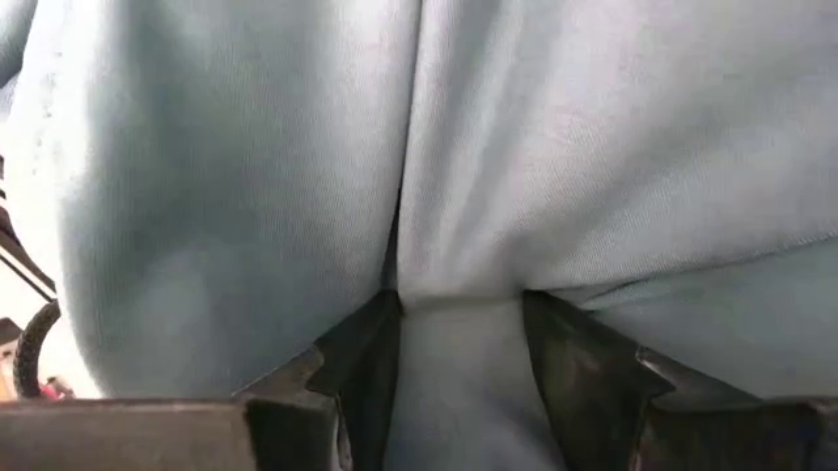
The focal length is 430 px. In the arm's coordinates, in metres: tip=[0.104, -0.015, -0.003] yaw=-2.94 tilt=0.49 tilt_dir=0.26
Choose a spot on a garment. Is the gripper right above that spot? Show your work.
Garment: pixel (574, 145)
Going straight down, the gripper lands at: (461, 313)
Gap right in the image: about 0.022 m
Gap up in the image: about 0.043 m
Image right, in the arm's axes = (cos(yaw), sin(yaw)) = (cos(-2.94), sin(-2.94)) = (-0.980, -0.200)
Image up, in the arm's axes = (-sin(yaw), cos(yaw)) = (0.200, -0.980)
Move = gap right * image right + gap up * image up = 0.022 * (-0.980, -0.200) + 0.043 * (0.200, -0.980) = (-0.013, -0.047) m
Goal = tip + move = (0.104, -0.015) + (-0.013, -0.047) = (0.091, -0.062) m
Length of the move = sqrt((-0.013)^2 + (-0.047)^2) = 0.049 m
Lined up (within 0.02 m)? 0.049 >= 0.02, so no
